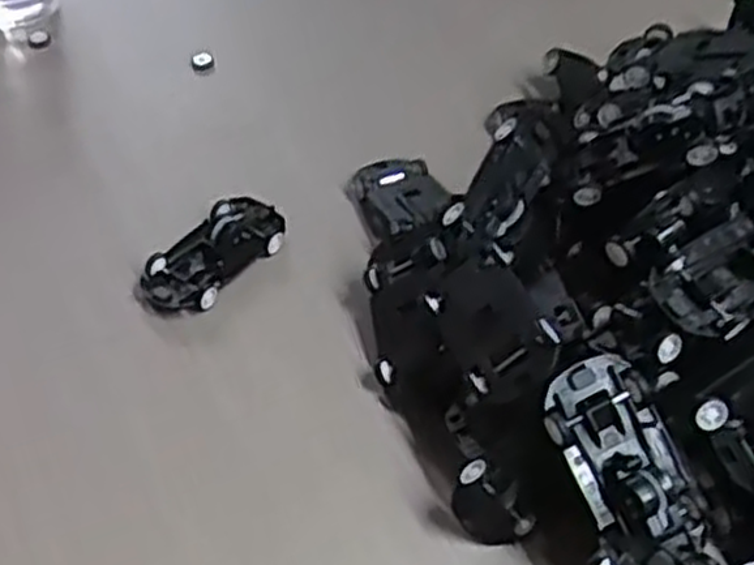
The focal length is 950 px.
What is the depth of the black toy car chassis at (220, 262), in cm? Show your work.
Endpoints: (149, 307), (272, 205)
Real size ≈ 6.2 cm
Apparent size = √((272 − 149)² + (307 − 205)²) = 160 px
Depth = focal length × real size ÷ apparent size = 950 × 6.2 ÷ 160 = 36.8 cm
